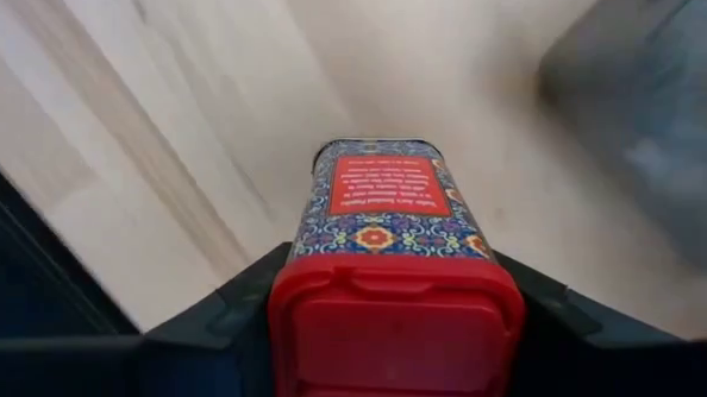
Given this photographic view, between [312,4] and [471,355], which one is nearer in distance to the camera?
[471,355]

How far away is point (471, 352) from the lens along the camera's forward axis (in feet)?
0.223

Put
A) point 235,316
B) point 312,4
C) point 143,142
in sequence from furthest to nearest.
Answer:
point 143,142, point 312,4, point 235,316

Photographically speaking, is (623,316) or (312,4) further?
(312,4)

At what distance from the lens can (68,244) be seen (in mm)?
227

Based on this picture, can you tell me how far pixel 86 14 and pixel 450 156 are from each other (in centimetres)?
19.7

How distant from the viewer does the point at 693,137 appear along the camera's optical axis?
0.651 ft

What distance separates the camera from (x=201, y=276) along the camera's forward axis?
0.764ft

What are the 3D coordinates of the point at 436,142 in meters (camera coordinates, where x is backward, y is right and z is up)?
(-0.206, 0.044, 0.030)

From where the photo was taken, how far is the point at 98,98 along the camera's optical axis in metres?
0.200

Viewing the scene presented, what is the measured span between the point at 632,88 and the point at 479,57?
7.8 centimetres

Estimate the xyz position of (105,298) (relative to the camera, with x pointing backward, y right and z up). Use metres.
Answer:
(-0.240, -0.156, -0.063)

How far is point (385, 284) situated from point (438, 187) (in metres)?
0.039

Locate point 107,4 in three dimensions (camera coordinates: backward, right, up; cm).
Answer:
(-18.6, -12.0, 9.5)

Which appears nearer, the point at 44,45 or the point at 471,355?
the point at 471,355

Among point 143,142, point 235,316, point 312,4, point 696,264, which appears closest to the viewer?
point 235,316

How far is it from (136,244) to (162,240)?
0.016 m

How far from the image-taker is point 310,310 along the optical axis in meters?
0.065

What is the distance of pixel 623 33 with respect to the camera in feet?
0.613

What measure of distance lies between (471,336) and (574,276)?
0.654 ft

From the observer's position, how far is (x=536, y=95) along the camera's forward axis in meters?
0.198

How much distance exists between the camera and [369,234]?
0.076m

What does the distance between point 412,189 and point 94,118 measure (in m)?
0.192
